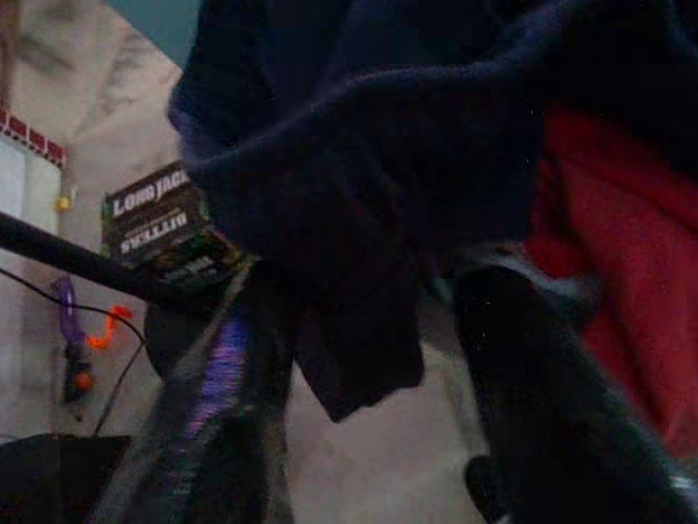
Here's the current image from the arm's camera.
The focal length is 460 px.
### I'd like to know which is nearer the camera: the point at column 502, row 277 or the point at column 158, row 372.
The point at column 502, row 277

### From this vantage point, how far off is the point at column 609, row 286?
10.9 centimeters

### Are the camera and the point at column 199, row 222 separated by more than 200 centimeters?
No

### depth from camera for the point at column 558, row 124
10.1 centimeters

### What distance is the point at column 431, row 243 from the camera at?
9.9 centimeters

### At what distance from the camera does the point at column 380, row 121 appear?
7.0 centimeters

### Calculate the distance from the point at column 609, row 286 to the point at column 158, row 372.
85.1 centimeters

